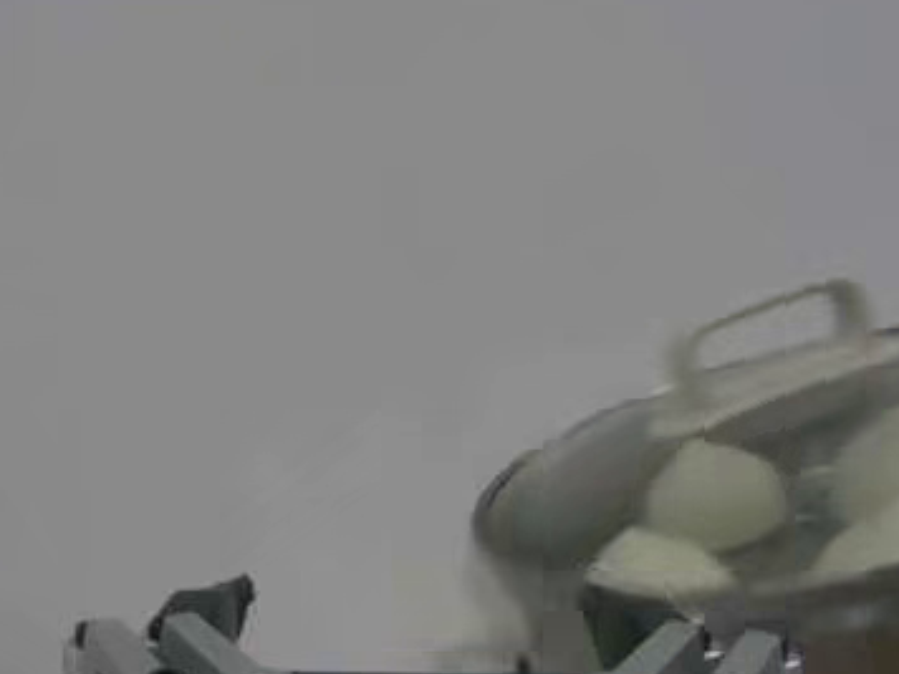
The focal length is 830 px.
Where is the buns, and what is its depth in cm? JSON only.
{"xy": [715, 490], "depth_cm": 43.1}
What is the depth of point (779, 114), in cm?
65.5
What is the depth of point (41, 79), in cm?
63.1
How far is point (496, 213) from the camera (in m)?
0.660
